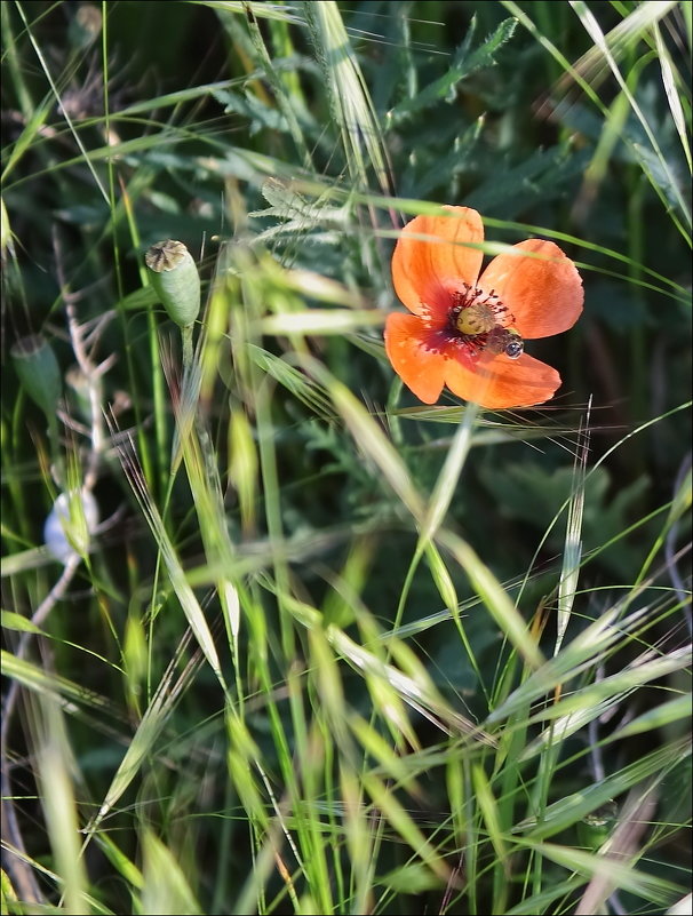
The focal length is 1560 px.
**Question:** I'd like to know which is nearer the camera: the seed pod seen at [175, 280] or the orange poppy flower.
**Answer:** The seed pod, I think.

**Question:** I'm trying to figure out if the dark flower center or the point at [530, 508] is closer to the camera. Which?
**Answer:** The dark flower center, I think.

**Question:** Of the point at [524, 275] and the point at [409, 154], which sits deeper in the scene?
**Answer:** It's the point at [409, 154].

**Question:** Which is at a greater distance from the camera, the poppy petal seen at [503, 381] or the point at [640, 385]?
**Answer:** That would be the point at [640, 385].

